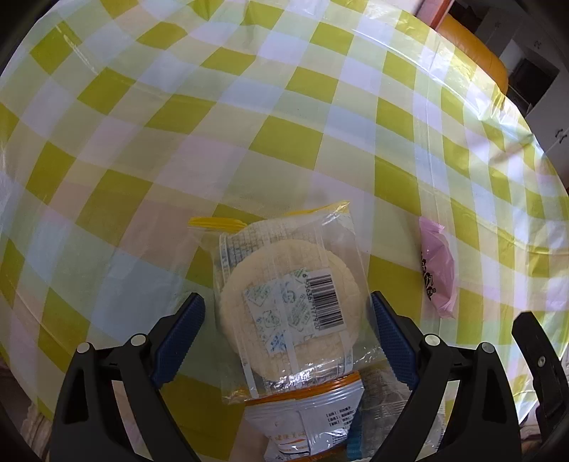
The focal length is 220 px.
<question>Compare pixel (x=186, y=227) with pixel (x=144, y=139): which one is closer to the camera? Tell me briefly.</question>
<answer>Pixel (x=186, y=227) is in front.</answer>
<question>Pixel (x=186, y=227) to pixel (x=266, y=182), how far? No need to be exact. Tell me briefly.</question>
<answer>Looks like 7 cm.</answer>
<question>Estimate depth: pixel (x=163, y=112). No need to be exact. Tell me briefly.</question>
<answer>17 cm or so.</answer>
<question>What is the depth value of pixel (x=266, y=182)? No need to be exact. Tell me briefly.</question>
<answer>It's roughly 16 cm from the lens.</answer>
